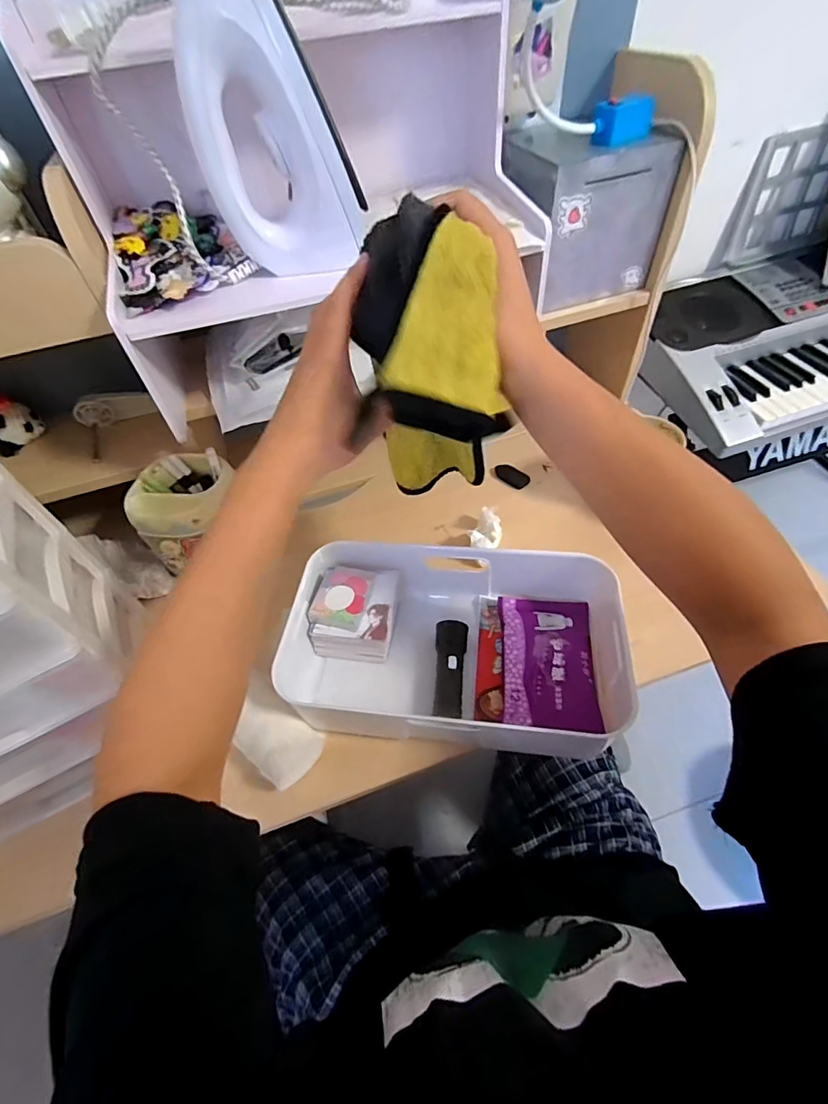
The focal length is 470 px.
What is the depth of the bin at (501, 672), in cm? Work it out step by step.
Endpoints: (278, 645), (635, 682)
True span: about 35.8 cm
Apparent span = sqrt((635 - 278)^2 + (682 - 645)^2) = 359 px
Distance from the camera = focal length * true span / apparent span = 470 * 35.8 / 359 = 46.9 cm
